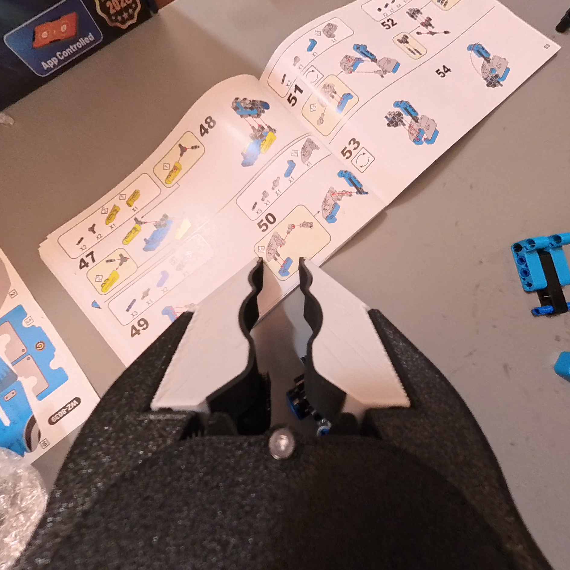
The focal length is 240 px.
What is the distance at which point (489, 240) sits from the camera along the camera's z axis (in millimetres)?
159

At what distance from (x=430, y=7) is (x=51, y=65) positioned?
0.276 metres

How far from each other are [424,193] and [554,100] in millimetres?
120

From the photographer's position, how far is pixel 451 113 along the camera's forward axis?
16.4cm

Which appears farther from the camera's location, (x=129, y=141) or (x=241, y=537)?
(x=129, y=141)

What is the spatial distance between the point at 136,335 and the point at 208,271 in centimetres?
5.8

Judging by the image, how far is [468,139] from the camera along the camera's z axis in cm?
16.9

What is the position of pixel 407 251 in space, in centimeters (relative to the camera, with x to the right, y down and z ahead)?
(8.0, -2.2, 15.8)

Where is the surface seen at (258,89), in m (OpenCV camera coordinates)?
(-0.017, -0.127, 0.159)

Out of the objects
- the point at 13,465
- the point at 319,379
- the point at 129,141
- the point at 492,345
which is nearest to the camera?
the point at 319,379

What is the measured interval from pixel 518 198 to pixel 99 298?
28.1cm

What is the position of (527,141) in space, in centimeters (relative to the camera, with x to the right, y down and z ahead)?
(16.8, -9.9, 16.9)

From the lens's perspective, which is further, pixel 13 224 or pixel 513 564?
pixel 13 224

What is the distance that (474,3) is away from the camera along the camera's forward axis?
18.4 cm

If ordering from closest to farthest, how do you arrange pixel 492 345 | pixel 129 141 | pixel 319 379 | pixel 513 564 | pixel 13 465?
pixel 513 564 → pixel 319 379 → pixel 13 465 → pixel 492 345 → pixel 129 141

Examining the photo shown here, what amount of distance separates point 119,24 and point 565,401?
15.09 inches

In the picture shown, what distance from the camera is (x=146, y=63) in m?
0.179

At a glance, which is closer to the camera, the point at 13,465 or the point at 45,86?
the point at 13,465

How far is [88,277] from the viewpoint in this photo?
0.507ft

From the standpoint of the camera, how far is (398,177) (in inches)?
6.05

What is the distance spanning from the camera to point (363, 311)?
94 millimetres

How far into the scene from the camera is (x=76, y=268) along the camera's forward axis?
0.511 ft

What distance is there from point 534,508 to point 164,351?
0.702ft
